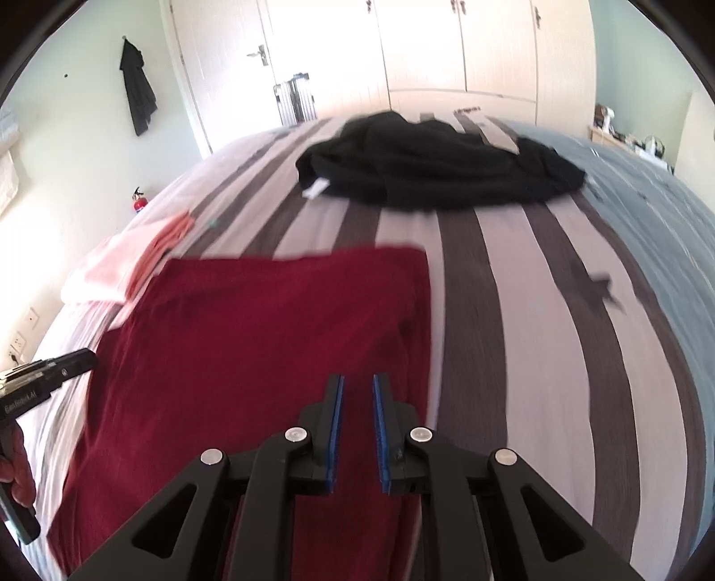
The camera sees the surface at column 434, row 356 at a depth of 163 mm.
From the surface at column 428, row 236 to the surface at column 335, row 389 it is 188 mm.
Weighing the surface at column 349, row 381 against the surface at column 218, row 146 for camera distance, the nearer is the surface at column 349, row 381.
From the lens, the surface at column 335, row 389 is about 100 mm away.
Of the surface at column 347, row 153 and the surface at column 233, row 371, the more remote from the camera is the surface at column 347, row 153.
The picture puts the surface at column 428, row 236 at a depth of 243 mm.
